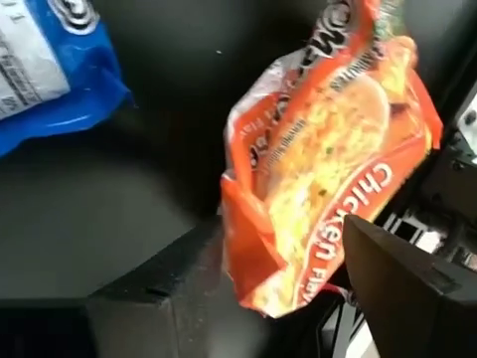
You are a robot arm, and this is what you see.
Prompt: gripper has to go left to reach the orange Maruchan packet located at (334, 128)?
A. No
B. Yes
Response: A

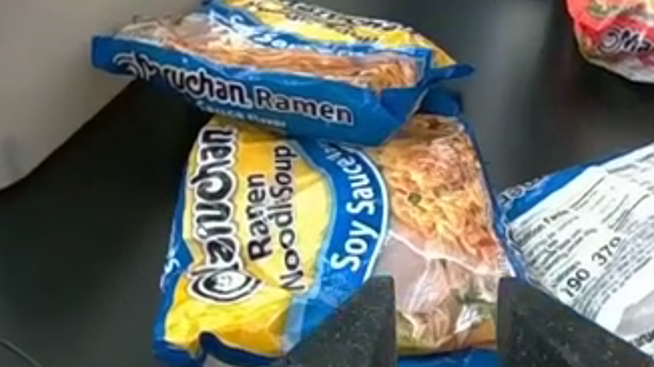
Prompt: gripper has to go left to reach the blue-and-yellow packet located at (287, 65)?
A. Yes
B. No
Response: A

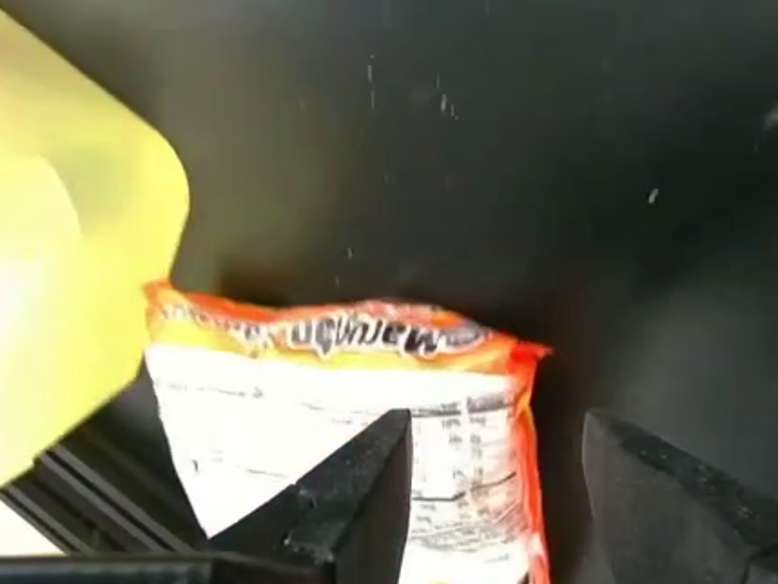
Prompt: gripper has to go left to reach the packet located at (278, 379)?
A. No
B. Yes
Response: B

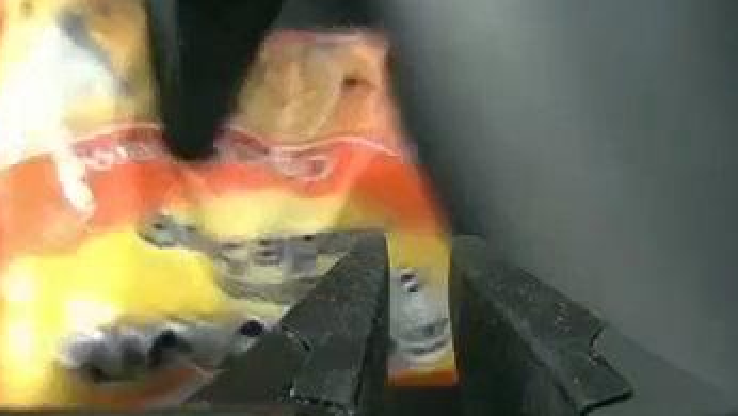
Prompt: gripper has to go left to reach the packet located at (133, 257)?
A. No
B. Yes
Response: B

